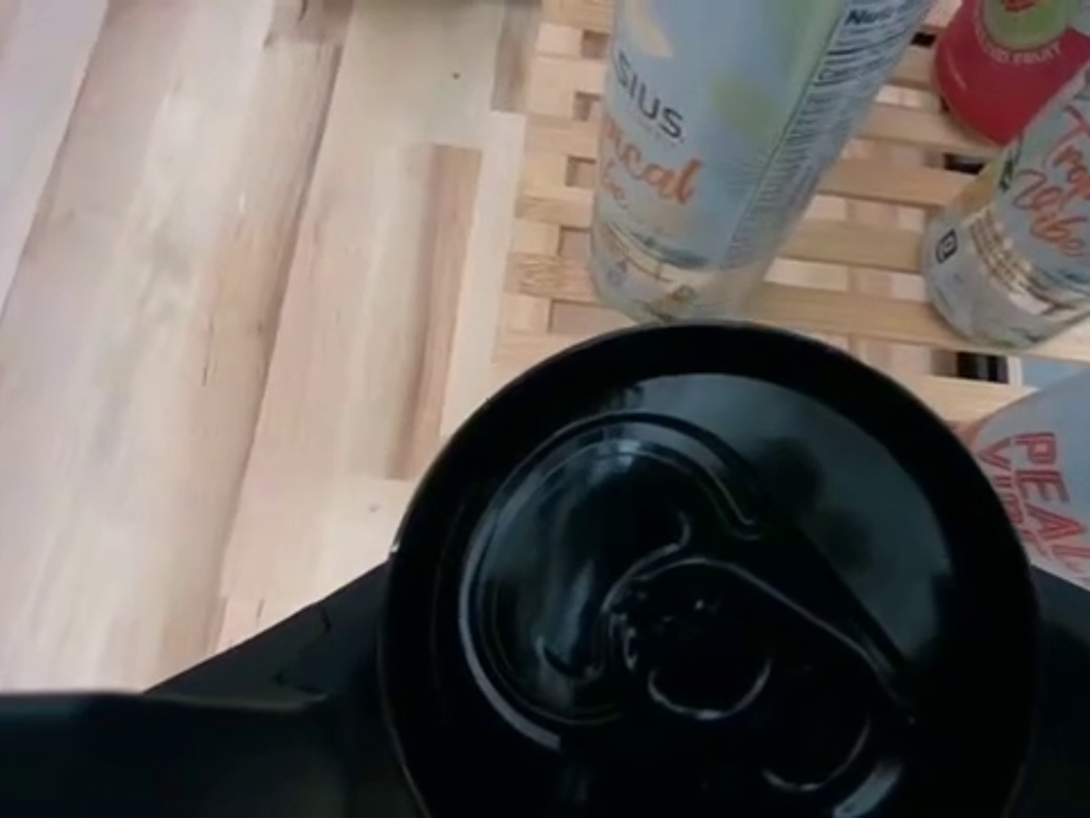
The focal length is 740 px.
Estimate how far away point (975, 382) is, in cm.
24.0
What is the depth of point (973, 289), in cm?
22.6
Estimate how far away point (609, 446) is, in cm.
8.0
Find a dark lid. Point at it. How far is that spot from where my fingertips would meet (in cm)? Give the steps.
Where the fingertips would meet: pixel (696, 538), depth ≈ 10.9 cm
Dark lid: pixel (711, 612), depth ≈ 7.4 cm
Ahead = object depth - fingertip depth = 7.4 - 10.9 = -3.5 cm
Right of the fingertips ≈ -0.2 cm
Down from the fingertips ≈ 0.2 cm
Straight-line distance = sqrt(ahead^2 + right^2 + down^2) = sqrt((-3.5)^2 + (-0.2)^2 + 0.2^2) = 3.5 cm
